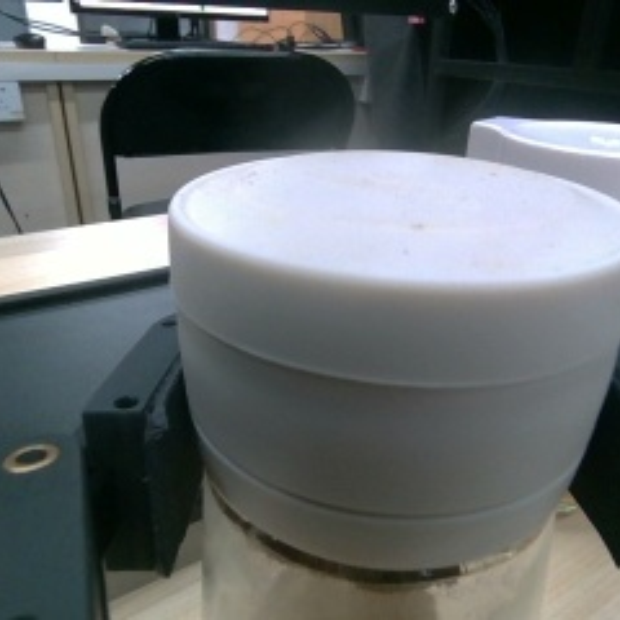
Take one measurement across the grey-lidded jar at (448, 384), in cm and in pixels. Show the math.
Physical size: about 5.2 cm
Edge pixels: (187, 384), (608, 384)
Size in pixels = 608 - 187 = 421 px
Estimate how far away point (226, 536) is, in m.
0.077
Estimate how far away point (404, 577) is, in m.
0.067
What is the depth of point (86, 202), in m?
1.496
